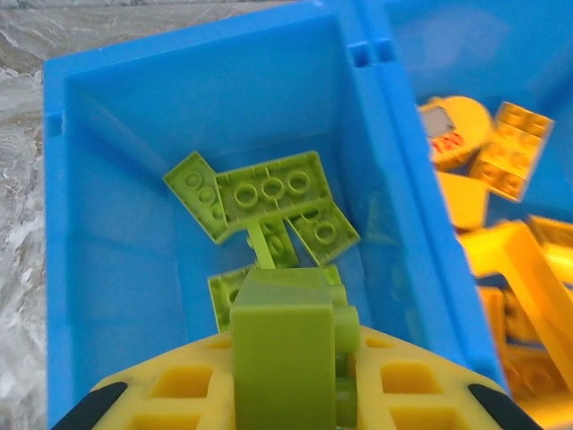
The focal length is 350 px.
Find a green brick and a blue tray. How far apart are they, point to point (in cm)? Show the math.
Green brick: pixel (281, 187), depth ≈ 20.6 cm
Blue tray: pixel (299, 76), depth ≈ 19.3 cm
Offset across the image ≈ 6.1 cm
Depth offset = 20.6 − 19.3 = 1.3 cm
Total distance = √(offset across the image² + depth offset²) = √(6.1² + 1.3²) = 6.2 cm
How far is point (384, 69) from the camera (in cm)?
15.1
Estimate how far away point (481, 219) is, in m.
0.21
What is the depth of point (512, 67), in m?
0.23
